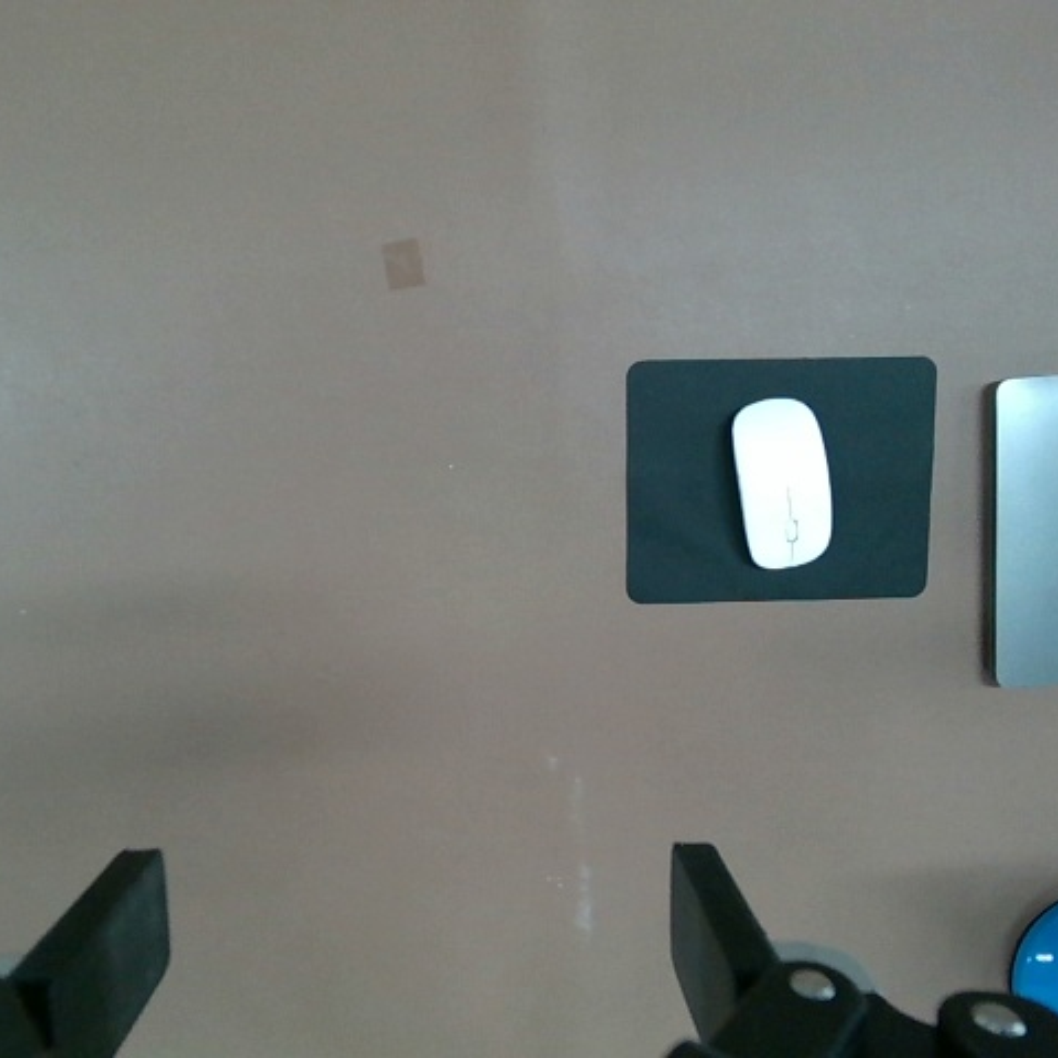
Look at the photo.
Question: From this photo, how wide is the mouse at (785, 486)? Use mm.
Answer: About 60 mm, judging by the image.

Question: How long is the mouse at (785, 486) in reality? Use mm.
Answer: 111 mm.

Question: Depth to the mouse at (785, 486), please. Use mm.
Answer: Roughly 566 mm from the viewpoint.

